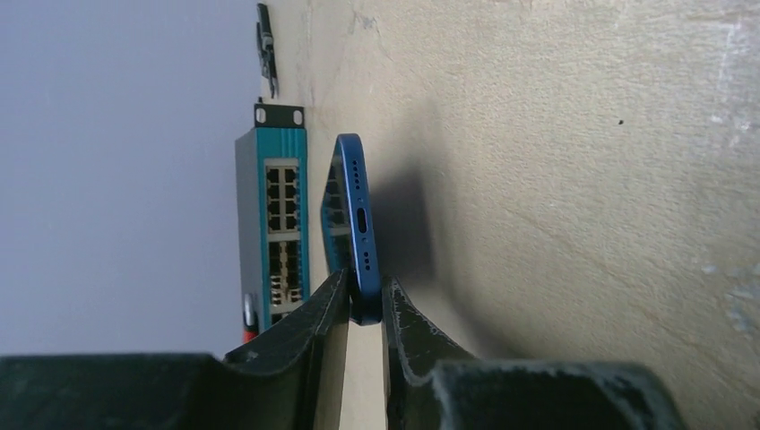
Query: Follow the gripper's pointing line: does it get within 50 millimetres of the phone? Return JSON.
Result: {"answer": true}
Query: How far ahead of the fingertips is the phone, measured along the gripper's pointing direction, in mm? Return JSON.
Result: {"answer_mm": 11}
